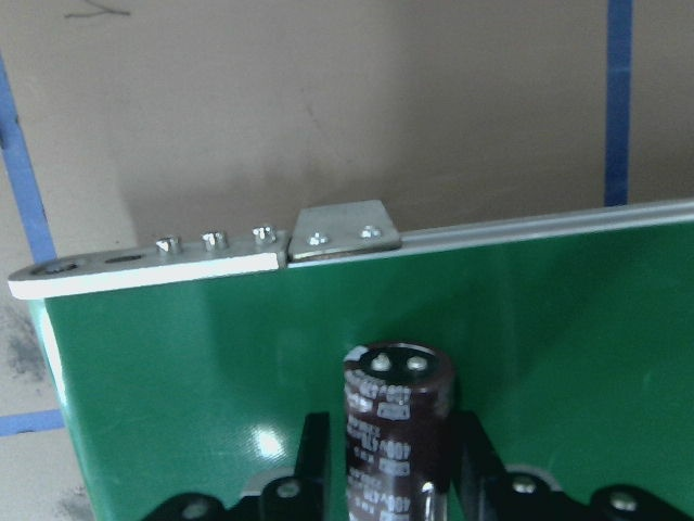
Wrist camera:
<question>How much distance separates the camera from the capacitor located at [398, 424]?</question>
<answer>Depth: 5.2 inches.</answer>
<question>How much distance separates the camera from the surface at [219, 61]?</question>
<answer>Depth: 7.6 inches.</answer>
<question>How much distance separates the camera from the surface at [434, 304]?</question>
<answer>Depth: 5.9 inches.</answer>
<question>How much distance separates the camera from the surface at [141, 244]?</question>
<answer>Depth: 8.3 inches.</answer>
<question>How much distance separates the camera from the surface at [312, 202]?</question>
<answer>Depth: 8.3 inches.</answer>
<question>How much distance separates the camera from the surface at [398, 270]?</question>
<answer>Depth: 5.8 inches.</answer>
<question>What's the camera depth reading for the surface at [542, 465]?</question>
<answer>It's roughly 6.6 inches from the lens.</answer>
